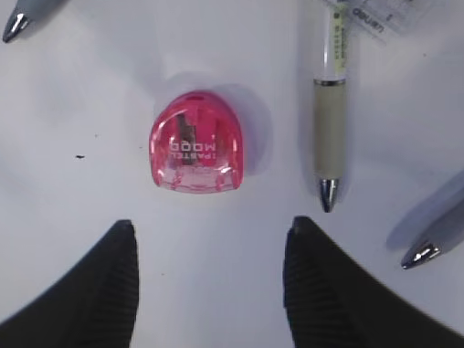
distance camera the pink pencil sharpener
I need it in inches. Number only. 6.8
